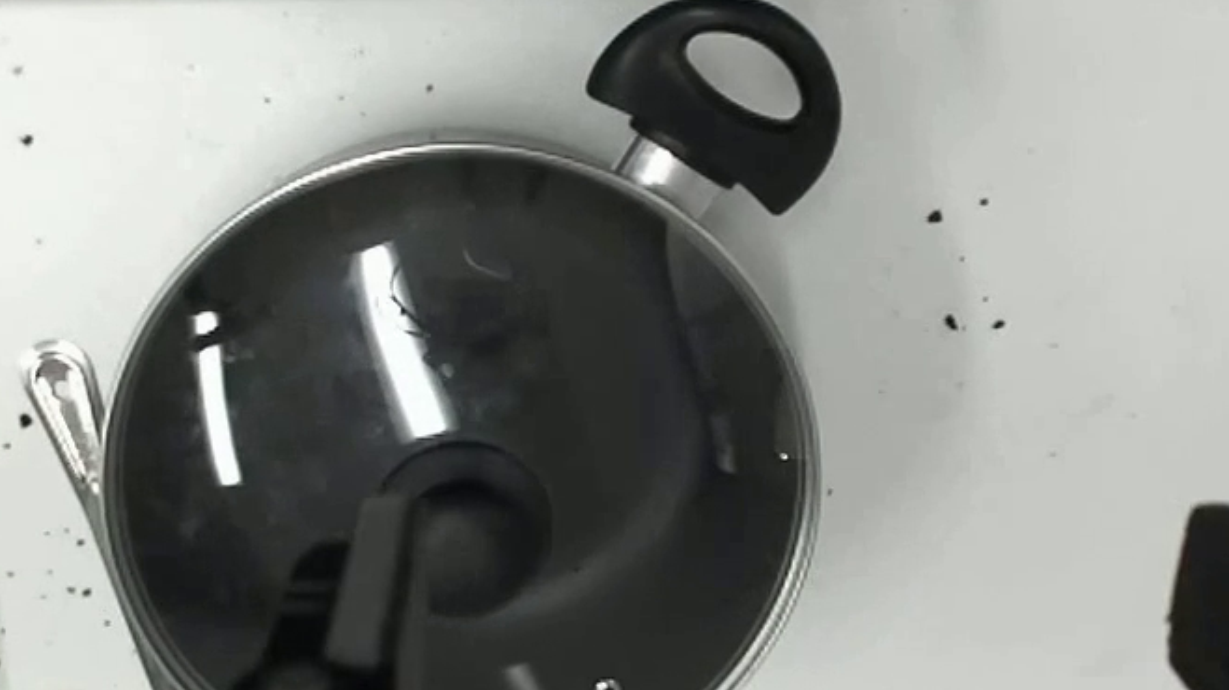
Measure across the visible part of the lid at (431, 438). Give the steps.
True size ≈ 24.7 cm
Edges: (122, 383), (808, 506)
Size in the image = √((808 − 122)² + (506 − 383)²) = 697 px
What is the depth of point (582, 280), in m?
0.523
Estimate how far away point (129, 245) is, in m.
0.555
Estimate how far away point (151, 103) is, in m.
0.534
